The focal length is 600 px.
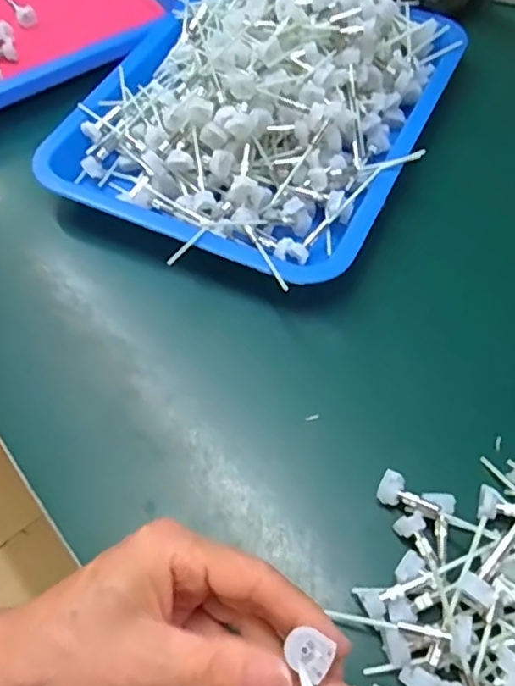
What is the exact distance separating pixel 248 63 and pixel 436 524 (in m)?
0.361

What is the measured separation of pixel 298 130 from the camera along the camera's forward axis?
1.470 ft

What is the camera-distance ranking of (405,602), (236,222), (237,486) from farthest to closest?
(236,222) > (237,486) > (405,602)

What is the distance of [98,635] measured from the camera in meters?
0.226

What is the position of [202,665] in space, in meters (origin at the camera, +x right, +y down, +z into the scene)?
(-0.020, 0.117, 0.219)

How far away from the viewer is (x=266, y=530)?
0.349 m

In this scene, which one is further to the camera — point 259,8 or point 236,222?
point 259,8

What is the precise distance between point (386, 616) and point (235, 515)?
0.329 ft

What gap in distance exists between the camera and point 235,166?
0.447 metres

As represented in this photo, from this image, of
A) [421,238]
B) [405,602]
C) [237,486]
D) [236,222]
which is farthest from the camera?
[421,238]

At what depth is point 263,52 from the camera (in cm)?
46.0

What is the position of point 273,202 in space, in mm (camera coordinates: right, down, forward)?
(12, -104, 445)

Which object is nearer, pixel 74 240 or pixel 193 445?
pixel 193 445

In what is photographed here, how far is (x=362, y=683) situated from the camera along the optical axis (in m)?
0.305

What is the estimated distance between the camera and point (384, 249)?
0.468 meters

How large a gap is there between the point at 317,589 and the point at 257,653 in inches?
4.50

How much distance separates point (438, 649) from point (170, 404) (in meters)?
0.208

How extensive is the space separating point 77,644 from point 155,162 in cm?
33.9

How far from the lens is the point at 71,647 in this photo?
225mm

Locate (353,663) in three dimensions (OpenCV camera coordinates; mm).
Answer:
(50, 167, 313)

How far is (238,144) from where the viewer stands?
453mm

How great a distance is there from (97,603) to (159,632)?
2.7cm

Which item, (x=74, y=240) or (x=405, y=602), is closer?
(x=405, y=602)
